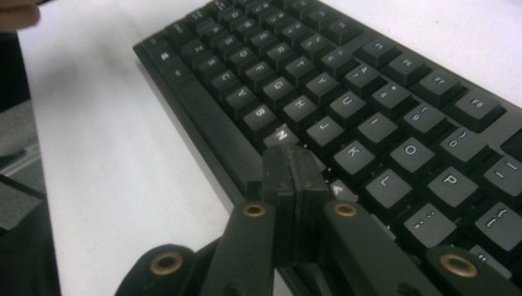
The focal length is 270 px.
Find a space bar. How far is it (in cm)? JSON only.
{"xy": [238, 157], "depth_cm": 13.1}
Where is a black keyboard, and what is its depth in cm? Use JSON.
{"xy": [275, 73], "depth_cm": 15.5}
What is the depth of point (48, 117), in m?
0.20
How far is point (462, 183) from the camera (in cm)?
10.3
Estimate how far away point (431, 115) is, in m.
0.12
